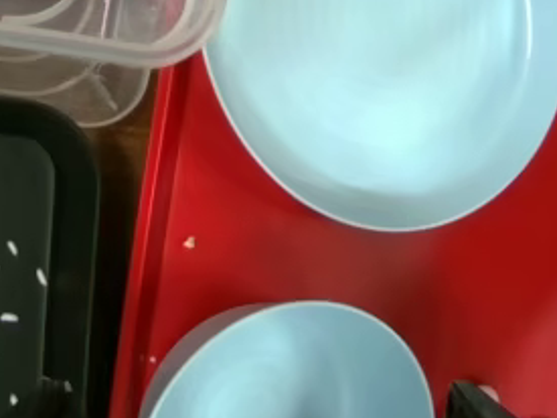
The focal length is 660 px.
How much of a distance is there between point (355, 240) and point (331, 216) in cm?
2.4

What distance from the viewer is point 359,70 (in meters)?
0.286

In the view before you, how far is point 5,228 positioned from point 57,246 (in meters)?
0.020

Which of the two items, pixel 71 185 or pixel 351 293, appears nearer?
pixel 71 185

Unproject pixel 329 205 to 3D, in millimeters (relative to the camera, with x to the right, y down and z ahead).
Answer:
(21, -1, 278)

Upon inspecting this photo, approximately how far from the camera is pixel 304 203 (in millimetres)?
269

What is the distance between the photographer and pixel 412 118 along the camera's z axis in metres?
0.300

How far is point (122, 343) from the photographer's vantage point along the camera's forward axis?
0.813 feet

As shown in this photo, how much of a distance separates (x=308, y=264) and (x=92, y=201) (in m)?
0.107

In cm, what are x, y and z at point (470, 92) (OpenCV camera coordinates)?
(9.1, -5.5, 31.2)

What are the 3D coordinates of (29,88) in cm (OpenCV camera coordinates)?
(-8.9, -4.3, 23.2)

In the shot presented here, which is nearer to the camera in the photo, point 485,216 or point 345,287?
point 345,287

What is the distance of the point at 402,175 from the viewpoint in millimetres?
300

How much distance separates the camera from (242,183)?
10.61 inches

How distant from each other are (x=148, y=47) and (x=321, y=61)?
141 mm

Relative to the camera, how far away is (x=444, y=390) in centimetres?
32.2

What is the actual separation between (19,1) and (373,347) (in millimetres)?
192

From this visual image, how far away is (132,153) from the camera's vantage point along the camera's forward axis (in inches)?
9.93

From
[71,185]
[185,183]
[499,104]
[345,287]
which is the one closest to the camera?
[71,185]

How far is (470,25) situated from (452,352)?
0.156 m

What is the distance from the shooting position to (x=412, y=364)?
273mm

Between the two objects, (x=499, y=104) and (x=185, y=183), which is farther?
(x=499, y=104)

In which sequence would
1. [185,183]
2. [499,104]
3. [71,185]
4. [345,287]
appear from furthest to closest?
[499,104] → [345,287] → [185,183] → [71,185]
